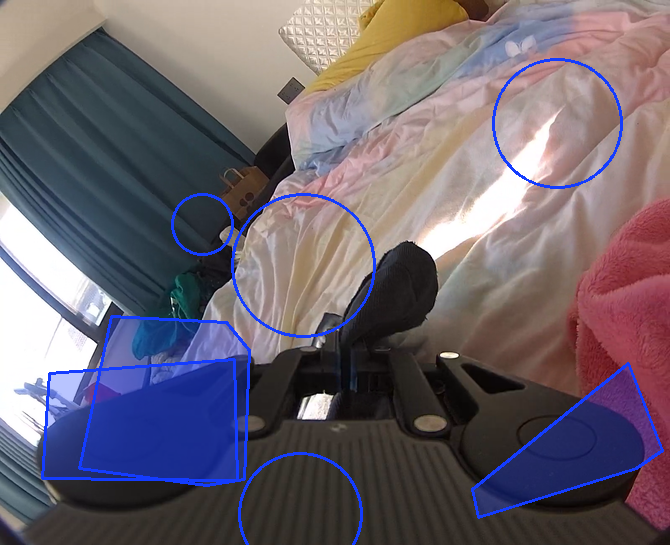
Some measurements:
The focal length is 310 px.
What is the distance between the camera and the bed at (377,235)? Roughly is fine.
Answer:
404 millimeters
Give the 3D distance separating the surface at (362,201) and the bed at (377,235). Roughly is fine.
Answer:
125 millimeters
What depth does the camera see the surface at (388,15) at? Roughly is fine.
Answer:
690 millimeters
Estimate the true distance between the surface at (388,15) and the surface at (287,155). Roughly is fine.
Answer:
1063 millimeters
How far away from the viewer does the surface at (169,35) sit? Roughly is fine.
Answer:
1272 millimeters
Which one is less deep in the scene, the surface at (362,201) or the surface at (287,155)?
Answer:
The surface at (362,201)
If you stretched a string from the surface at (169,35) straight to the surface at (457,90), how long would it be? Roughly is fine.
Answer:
1781 millimeters
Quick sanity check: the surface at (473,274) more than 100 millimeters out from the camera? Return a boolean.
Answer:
True
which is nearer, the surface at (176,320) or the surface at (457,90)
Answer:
The surface at (457,90)
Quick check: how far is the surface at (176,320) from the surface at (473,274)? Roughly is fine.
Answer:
1401 millimeters
